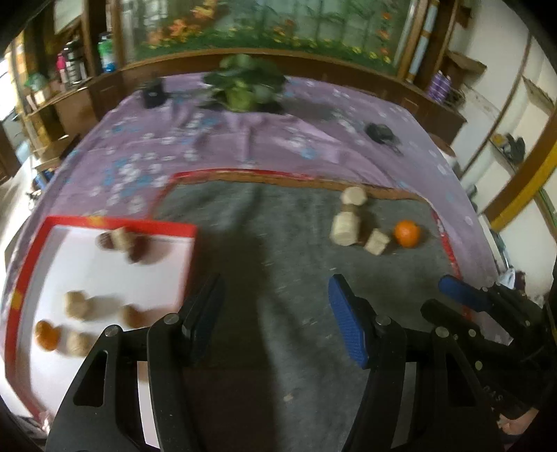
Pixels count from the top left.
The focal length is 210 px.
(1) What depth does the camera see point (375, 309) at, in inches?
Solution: Looking through the camera, point (375, 309) is about 7.3 in away.
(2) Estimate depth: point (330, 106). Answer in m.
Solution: The estimated depth of point (330, 106) from the camera is 0.436 m.
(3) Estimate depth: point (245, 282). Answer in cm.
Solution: The depth of point (245, 282) is 18.7 cm.
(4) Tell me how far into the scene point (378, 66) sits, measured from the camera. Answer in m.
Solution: Point (378, 66) sits 0.953 m from the camera.
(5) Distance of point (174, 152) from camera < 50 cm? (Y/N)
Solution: Y
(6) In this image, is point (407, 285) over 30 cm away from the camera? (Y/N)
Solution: N
